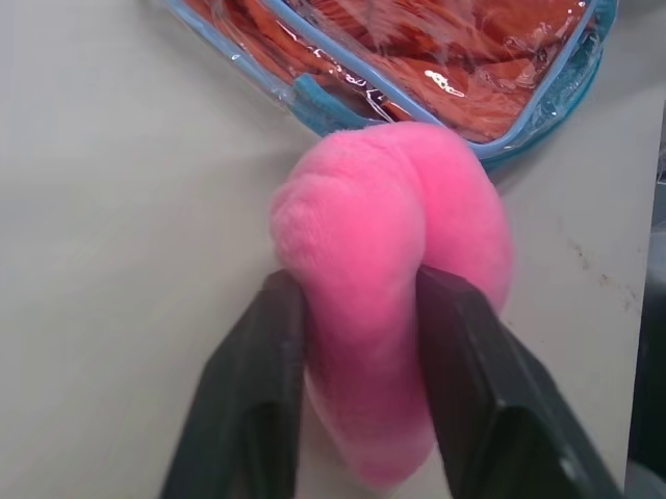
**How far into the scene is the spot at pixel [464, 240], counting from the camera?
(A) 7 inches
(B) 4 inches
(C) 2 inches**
(B) 4 inches

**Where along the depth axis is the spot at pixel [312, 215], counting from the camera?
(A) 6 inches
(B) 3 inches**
(B) 3 inches

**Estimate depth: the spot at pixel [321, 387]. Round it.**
3 inches

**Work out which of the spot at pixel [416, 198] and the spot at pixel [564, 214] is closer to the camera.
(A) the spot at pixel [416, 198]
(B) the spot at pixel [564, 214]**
(A) the spot at pixel [416, 198]

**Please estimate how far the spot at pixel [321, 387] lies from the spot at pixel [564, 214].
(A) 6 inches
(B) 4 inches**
(A) 6 inches

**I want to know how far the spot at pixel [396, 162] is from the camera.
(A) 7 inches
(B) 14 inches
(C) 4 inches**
(C) 4 inches

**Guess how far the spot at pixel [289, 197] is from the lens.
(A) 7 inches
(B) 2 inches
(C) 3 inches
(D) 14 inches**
(C) 3 inches

